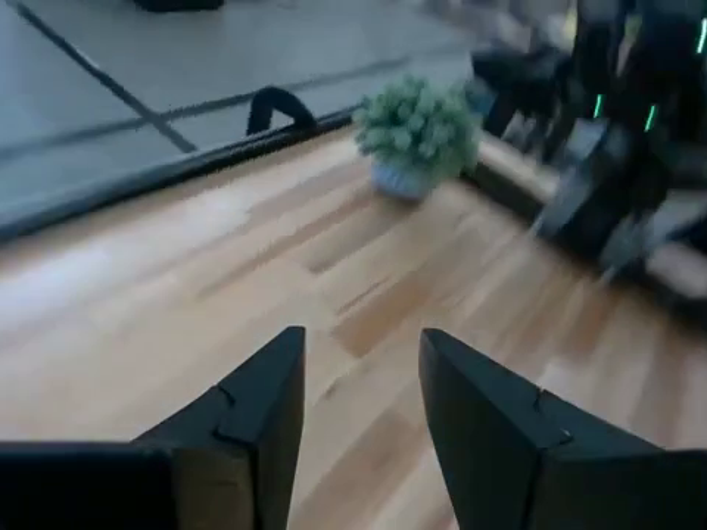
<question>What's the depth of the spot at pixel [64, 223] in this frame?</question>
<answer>~429 millimetres</answer>
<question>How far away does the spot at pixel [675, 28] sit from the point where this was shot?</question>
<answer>~451 millimetres</answer>
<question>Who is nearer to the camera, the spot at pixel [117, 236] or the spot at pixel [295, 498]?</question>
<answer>the spot at pixel [295, 498]</answer>
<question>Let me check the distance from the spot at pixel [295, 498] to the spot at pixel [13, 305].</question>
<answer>~260 millimetres</answer>
